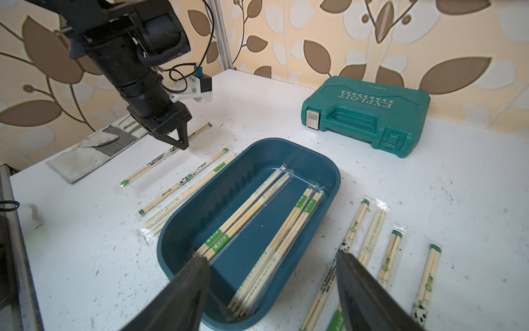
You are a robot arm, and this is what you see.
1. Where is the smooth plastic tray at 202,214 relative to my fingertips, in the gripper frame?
left: 0.105 m, then down: 0.110 m, then forward: 0.163 m
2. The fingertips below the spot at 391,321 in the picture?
no
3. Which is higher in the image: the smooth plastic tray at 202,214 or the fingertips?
the smooth plastic tray at 202,214
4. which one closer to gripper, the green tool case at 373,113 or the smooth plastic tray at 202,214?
the smooth plastic tray
